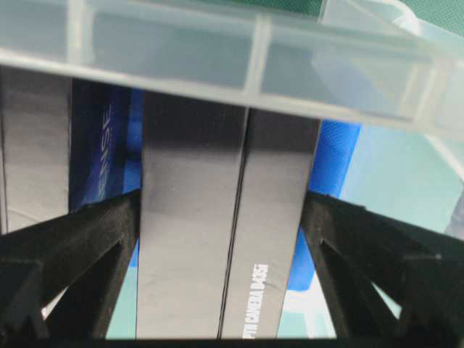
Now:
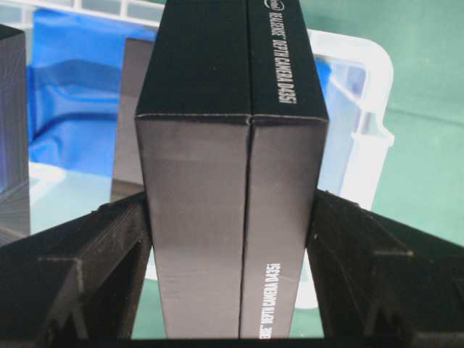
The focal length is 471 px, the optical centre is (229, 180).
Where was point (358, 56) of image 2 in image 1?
out of view
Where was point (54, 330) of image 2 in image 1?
on the gripper
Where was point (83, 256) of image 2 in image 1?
on the gripper
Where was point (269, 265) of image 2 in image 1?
moved
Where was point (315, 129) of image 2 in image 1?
moved
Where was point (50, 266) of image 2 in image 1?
on the gripper
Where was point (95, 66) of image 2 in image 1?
out of view
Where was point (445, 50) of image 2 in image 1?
out of view
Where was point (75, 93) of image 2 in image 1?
out of view
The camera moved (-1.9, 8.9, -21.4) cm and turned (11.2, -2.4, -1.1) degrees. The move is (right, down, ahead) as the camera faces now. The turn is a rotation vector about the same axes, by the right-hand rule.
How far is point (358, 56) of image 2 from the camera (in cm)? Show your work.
Same point in image 1: out of view, so can't triangulate
Depth ≈ 29.4 cm
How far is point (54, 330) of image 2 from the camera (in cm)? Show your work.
Same point in image 1: it moves with the camera, so can't triangulate
Depth ≈ 8.2 cm
